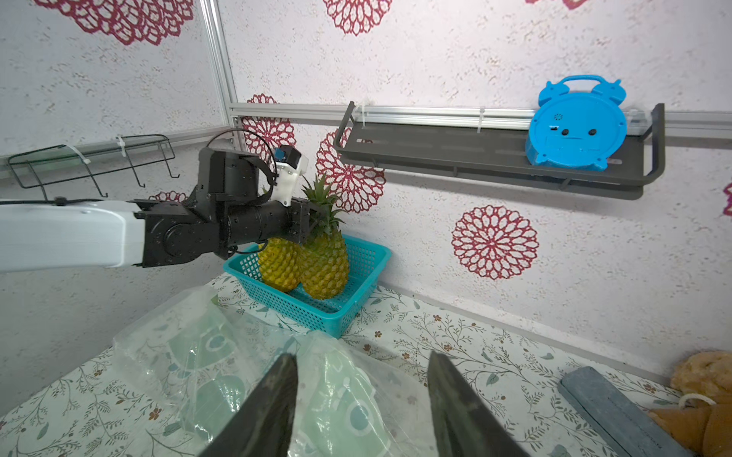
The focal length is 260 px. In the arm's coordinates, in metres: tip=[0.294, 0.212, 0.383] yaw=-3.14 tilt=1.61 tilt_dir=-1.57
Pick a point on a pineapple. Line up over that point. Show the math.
Pineapple: at (324, 254)
Where the gripper would land: below the image
Gap right in the image: about -0.096 m
Gap up in the image: about 0.400 m
Image right, in the arm's axes = (cos(yaw), sin(yaw)) = (cos(-3.14), sin(-3.14)) = (-1.000, -0.002)
Image up, in the arm's axes = (-sin(yaw), cos(yaw)) = (0.002, -1.000)
Move = gap right * image right + gap up * image up = -0.096 * (-1.000, -0.002) + 0.400 * (0.002, -1.000) = (0.097, -0.400) m
Goal = tip + move = (0.294, 0.212) + (0.097, -0.400) = (0.391, -0.188) m
Distance to move = sqrt(0.097^2 + (-0.400)^2) = 0.412 m
Lined up before moving (within 0.02 m)? 0.412 >= 0.02, so no
